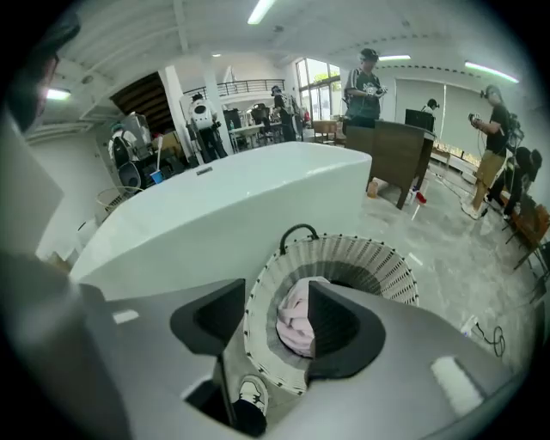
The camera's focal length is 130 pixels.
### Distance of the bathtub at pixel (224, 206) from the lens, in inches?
10.6 inches

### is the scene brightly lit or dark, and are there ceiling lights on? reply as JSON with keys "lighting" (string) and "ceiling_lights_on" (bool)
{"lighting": "bright", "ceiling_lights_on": true}

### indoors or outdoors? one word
Indoors

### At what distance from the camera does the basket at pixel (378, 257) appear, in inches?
13.4 inches

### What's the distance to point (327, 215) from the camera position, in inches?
18.1 inches

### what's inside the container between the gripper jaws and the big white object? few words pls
a pale pink cloth

